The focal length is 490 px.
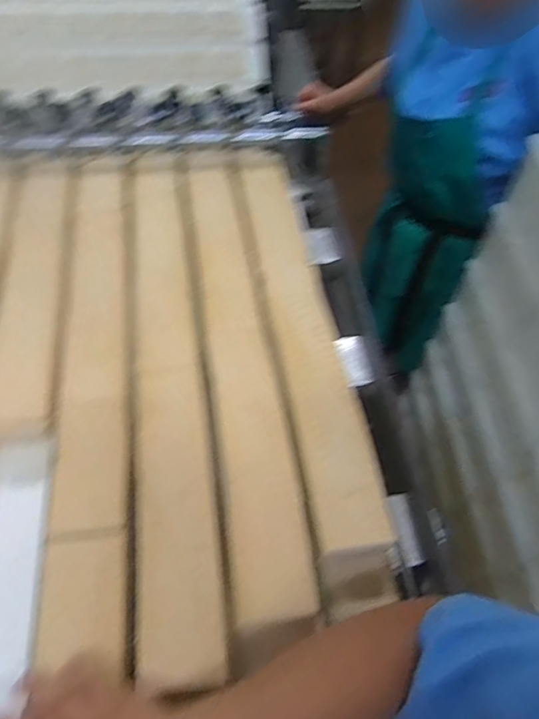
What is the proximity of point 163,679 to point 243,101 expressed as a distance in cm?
99.5

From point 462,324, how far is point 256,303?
1.897ft

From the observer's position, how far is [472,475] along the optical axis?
3.343ft

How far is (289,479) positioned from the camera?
52.9 cm

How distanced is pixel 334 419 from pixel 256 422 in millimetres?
90

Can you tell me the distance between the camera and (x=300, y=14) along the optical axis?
2.381 metres

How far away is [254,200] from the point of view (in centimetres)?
78.6

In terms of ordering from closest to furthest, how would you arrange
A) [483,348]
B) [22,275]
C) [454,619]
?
[454,619] < [22,275] < [483,348]

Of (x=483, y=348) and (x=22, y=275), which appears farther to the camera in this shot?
(x=483, y=348)

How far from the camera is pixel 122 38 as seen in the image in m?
1.217

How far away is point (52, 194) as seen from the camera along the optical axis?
2.540 ft

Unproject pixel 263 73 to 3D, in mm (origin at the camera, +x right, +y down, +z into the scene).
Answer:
(-15, -686, 1187)

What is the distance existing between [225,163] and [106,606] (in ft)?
2.235

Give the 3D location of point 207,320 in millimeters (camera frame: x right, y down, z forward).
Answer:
(-82, -51, 654)

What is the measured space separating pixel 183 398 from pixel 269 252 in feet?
0.875

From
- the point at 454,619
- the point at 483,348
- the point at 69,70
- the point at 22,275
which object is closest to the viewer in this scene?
the point at 454,619

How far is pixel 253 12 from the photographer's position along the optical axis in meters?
1.177

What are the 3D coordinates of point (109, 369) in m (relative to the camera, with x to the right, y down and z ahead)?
(-0.193, 0.012, 0.598)

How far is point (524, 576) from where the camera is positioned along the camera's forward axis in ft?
2.695

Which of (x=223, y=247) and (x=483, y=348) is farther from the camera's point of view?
(x=483, y=348)

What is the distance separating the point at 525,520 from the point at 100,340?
732 millimetres

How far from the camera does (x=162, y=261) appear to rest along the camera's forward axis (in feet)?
2.316

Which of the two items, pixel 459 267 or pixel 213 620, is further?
pixel 459 267
